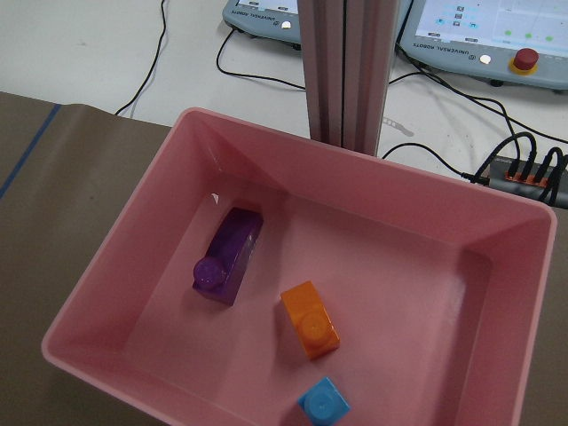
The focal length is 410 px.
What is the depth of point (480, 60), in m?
0.590
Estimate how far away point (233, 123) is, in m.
0.374
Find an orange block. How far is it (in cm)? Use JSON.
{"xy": [316, 332], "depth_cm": 32.4}
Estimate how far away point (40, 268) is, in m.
0.449
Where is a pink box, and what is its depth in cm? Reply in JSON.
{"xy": [427, 265], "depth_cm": 39.4}
